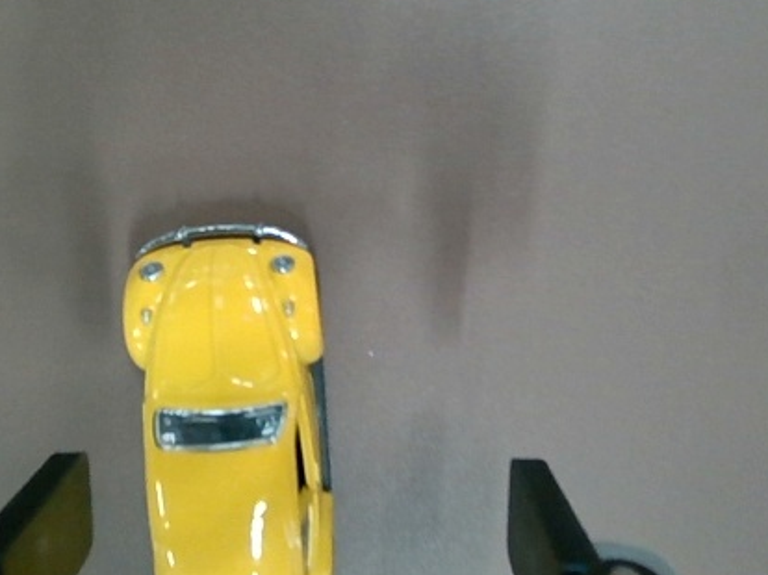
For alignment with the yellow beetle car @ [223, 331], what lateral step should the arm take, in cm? left 1.8 cm
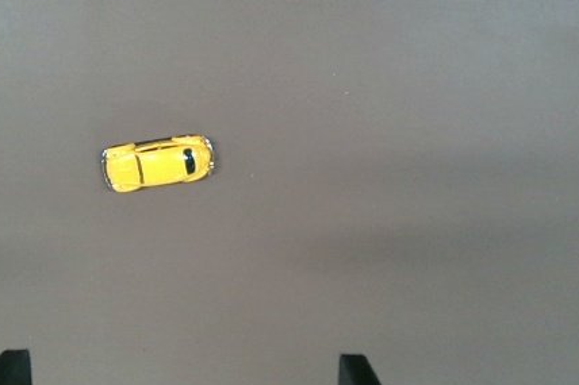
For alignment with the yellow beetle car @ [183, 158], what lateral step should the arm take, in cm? left 2.5 cm
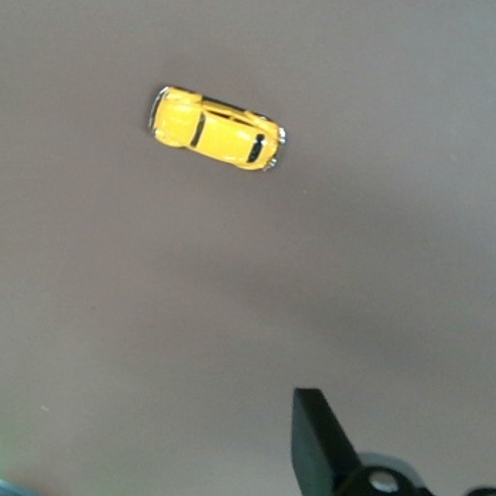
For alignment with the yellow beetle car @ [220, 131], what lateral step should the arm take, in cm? right 5.2 cm
